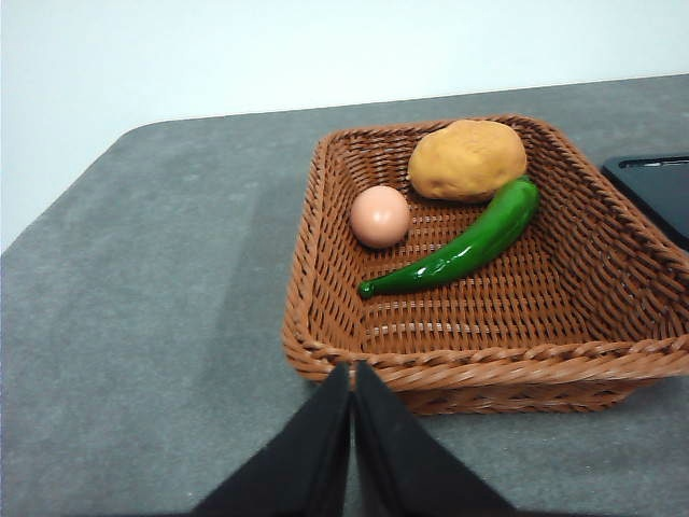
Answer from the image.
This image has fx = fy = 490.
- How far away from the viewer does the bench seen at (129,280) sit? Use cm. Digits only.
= 36.7
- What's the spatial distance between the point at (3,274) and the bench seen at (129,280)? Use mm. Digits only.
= 113
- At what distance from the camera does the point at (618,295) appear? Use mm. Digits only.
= 261
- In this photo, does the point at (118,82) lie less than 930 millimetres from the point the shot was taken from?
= Yes
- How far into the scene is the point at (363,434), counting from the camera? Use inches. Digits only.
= 4.0
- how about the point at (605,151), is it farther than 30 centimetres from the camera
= Yes
